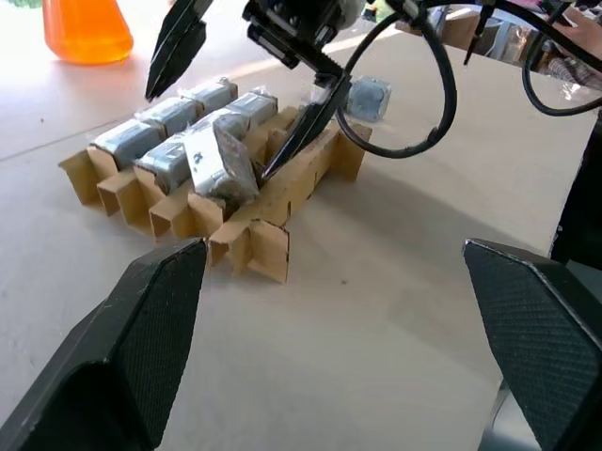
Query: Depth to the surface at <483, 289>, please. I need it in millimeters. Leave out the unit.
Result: 90
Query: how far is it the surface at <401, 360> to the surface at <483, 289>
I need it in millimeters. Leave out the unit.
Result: 123
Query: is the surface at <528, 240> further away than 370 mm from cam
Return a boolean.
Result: false
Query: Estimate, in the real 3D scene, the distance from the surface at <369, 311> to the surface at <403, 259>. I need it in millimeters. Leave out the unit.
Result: 56
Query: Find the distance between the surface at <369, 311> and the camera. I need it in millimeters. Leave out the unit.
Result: 221
